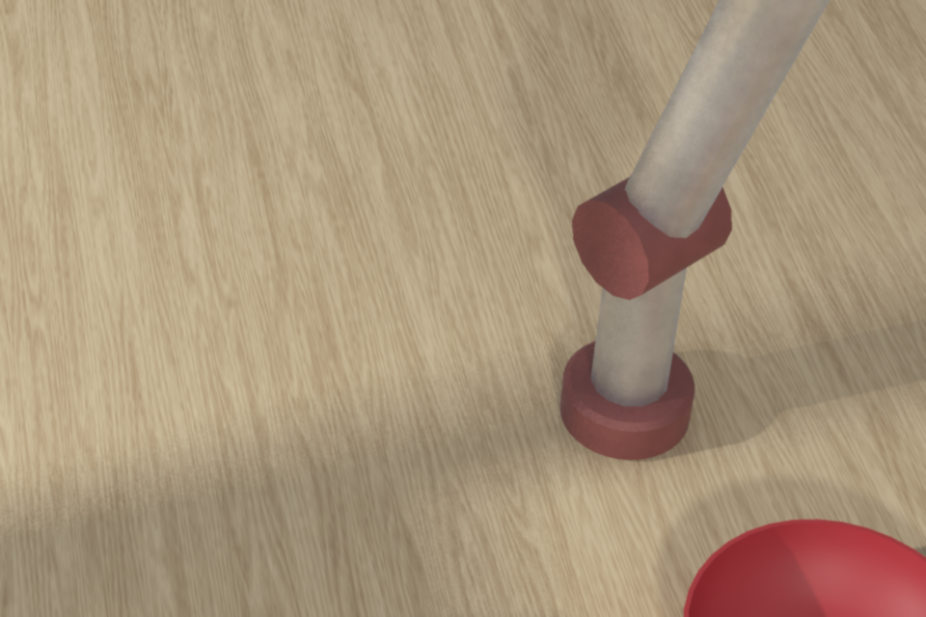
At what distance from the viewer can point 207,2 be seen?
1600mm

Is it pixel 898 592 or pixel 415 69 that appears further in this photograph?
pixel 415 69

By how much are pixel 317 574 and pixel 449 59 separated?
1.723 feet

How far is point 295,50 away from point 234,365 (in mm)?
351

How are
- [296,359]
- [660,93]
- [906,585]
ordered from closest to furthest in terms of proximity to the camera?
[906,585]
[296,359]
[660,93]

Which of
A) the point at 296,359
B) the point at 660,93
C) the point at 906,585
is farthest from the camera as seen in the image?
the point at 660,93

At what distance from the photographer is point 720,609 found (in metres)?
1.15

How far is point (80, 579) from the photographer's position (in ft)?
3.85

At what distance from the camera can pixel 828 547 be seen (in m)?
1.17

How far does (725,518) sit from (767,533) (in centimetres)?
7.0

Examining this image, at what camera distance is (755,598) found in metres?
1.16

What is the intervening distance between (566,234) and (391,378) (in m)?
0.19

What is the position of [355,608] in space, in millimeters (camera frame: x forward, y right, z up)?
(1166, -64, -179)

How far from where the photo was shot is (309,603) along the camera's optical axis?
1167mm

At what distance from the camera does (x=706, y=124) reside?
3.463 feet

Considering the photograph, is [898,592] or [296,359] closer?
[898,592]

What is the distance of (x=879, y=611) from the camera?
1.16m

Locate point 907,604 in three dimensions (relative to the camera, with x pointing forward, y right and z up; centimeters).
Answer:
(115.6, 26.2, -17.5)

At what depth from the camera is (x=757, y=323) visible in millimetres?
1356

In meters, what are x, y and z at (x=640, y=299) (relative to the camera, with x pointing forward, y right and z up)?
(1.180, 0.107, 0.006)

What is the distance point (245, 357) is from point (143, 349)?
2.71 inches

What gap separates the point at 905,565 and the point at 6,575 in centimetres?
53.5
